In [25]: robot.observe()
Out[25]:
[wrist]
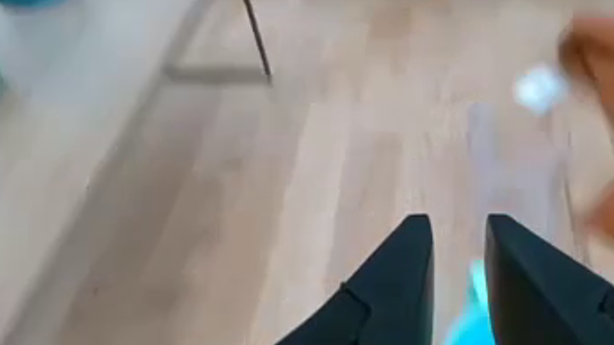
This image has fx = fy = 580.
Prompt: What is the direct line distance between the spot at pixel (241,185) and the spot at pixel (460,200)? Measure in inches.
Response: 7.4 inches.

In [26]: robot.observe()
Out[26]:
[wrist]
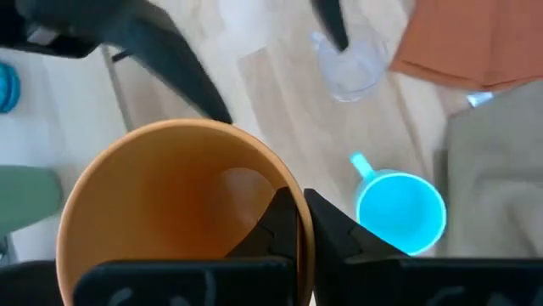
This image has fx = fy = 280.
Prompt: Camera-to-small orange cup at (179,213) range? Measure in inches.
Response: 5.5 inches.

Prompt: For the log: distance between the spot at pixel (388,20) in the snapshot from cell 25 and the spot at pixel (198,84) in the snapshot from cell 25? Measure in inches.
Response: 8.8 inches.

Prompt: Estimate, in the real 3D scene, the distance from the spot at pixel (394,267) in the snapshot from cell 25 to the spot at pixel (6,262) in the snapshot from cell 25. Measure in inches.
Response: 10.9 inches.

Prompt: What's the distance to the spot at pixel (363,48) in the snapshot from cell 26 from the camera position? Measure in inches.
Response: 14.6 inches.

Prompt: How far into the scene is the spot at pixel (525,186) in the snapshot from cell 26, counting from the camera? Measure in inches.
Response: 12.1 inches.

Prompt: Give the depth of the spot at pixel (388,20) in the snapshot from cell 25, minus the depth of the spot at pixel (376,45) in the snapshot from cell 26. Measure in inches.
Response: 11.4 inches.

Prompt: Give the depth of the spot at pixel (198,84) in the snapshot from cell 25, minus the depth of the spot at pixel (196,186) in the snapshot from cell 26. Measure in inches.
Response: 19.0 inches.

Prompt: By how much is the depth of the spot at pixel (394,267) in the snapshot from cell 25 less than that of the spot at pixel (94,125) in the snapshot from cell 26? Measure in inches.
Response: 8.2 inches.

